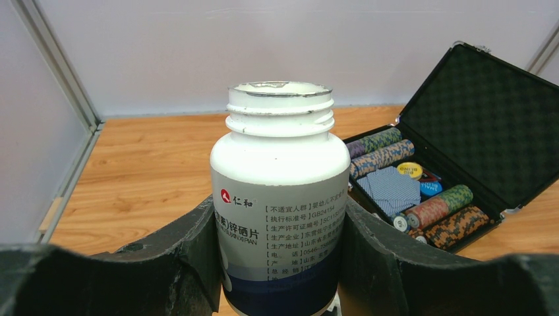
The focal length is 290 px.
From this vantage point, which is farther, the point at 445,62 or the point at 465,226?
the point at 445,62

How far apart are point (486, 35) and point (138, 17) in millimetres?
821

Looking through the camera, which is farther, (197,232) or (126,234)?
(126,234)

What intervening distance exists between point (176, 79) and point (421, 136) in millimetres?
583

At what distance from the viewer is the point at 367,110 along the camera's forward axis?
0.769 metres

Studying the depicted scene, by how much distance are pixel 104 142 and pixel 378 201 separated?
603 mm

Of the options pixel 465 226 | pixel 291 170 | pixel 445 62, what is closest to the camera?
pixel 291 170

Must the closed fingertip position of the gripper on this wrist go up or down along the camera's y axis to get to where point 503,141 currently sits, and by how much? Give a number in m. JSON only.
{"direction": "up", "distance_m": 0.054}

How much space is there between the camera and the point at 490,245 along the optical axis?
497 mm

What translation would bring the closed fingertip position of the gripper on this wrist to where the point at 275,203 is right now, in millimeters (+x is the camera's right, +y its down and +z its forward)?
(-1, -5, -65)

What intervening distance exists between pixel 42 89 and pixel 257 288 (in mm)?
685

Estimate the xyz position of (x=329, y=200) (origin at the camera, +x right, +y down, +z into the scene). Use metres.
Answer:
(0.014, 0.012, 0.089)

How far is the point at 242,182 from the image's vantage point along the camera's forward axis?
0.083 m

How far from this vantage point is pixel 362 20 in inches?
25.34

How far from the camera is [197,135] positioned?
0.670m

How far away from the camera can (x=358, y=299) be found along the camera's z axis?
3.66 inches

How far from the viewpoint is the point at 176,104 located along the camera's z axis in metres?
0.725

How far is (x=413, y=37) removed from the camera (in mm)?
690

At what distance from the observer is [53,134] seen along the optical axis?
0.580 meters

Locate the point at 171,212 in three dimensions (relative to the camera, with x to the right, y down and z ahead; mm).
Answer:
(-207, 94, 520)

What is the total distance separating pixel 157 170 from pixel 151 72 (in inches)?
9.56

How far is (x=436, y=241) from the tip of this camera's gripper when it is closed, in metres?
0.410

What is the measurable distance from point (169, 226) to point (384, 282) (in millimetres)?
67

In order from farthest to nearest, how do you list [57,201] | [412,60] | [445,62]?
[412,60]
[445,62]
[57,201]

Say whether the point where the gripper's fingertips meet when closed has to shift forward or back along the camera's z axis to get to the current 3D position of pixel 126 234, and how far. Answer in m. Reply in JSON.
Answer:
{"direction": "forward", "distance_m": 0.336}

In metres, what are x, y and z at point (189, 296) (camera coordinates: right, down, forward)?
(-0.026, 0.037, 0.076)

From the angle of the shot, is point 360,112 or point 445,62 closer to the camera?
point 445,62
